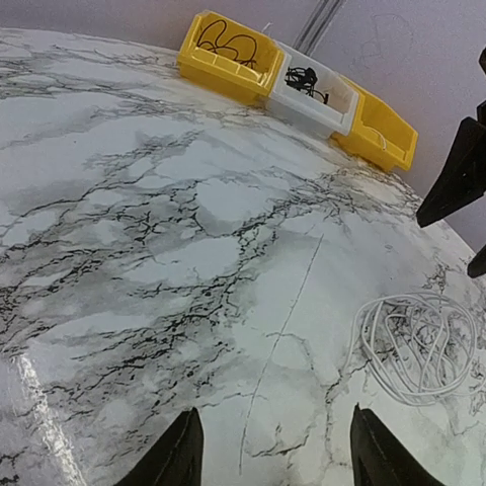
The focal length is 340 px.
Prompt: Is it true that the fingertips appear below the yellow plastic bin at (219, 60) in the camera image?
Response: yes

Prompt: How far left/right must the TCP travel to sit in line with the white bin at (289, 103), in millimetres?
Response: right by 17 mm

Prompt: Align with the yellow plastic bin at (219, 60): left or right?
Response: left

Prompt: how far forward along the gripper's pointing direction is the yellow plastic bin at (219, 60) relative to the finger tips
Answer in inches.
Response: 14.1 in

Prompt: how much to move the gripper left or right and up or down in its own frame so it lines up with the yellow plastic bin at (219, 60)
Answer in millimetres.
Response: left by 67 mm / up by 142 mm

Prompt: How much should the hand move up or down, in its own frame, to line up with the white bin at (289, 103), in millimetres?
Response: up by 86 mm

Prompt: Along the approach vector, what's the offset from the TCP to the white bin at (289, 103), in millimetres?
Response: 376 mm

